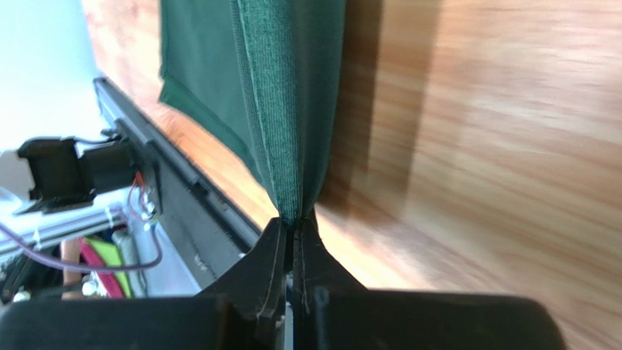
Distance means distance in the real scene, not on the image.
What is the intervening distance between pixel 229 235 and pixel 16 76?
0.613m

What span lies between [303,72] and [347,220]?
0.070 m

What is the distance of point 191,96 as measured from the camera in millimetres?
285

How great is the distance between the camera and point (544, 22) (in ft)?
0.286

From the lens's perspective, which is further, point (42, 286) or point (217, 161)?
point (42, 286)

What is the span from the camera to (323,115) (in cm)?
13.6

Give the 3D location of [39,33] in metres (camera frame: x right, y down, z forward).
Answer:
(-0.469, -0.245, 0.636)

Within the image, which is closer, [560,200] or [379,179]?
[560,200]

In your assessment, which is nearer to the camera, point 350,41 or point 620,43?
point 620,43

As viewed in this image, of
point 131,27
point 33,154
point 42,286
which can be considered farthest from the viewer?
point 42,286

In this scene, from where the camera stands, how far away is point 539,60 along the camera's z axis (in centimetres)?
9.0

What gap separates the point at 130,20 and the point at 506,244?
0.395 meters

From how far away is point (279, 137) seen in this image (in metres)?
0.129

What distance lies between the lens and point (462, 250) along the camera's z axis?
0.401 feet

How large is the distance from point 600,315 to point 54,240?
36.14 inches

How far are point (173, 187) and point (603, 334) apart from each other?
1.242 ft

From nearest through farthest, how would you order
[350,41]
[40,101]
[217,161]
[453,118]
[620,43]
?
1. [620,43]
2. [453,118]
3. [350,41]
4. [217,161]
5. [40,101]

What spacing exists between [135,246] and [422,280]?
834mm

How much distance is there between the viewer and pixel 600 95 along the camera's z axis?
0.272 feet

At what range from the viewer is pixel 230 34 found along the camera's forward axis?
0.681ft

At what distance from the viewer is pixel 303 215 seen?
0.446ft

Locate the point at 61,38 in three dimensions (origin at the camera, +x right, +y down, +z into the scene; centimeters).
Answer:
(-44.3, -24.3, 65.7)

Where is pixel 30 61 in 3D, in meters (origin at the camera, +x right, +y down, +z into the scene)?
(-0.496, -0.201, 0.649)
